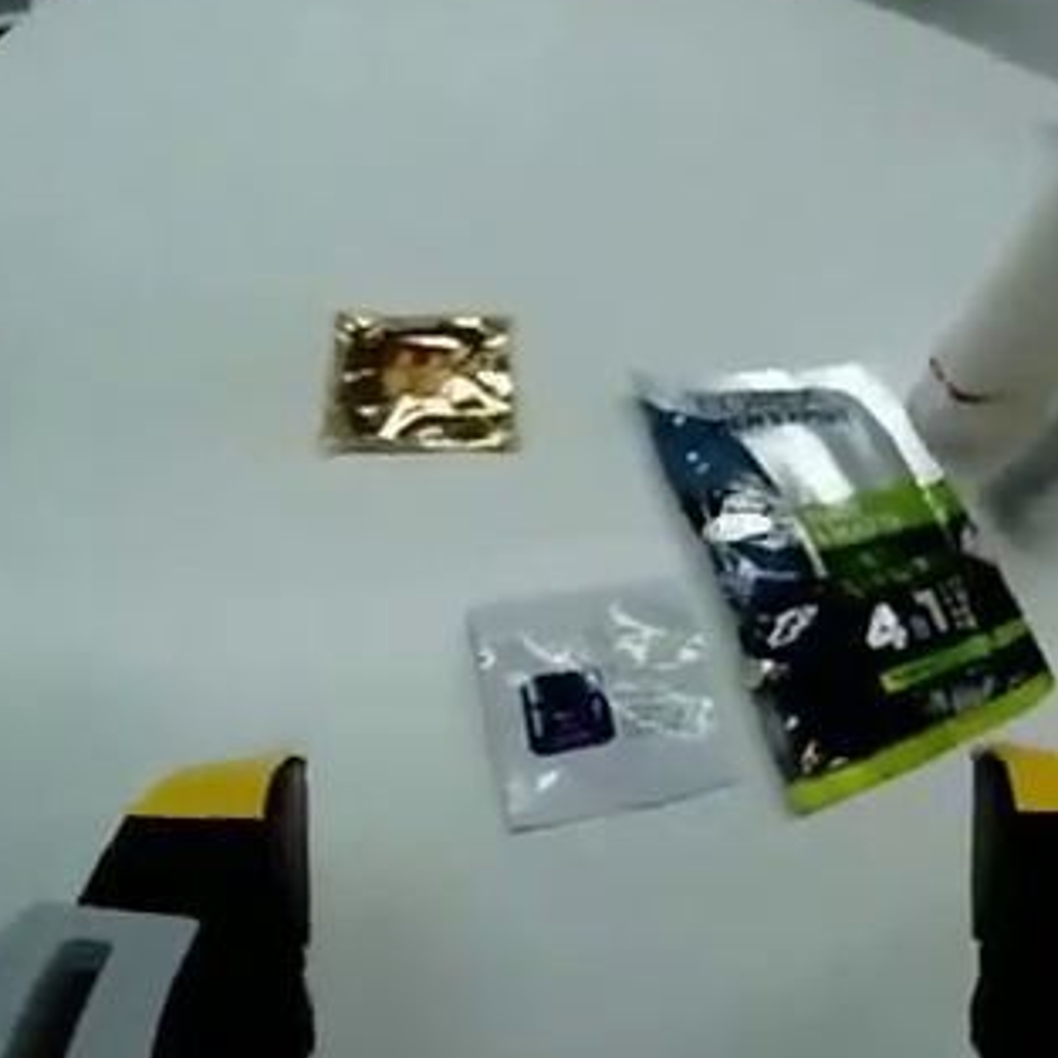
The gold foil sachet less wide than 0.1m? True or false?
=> True
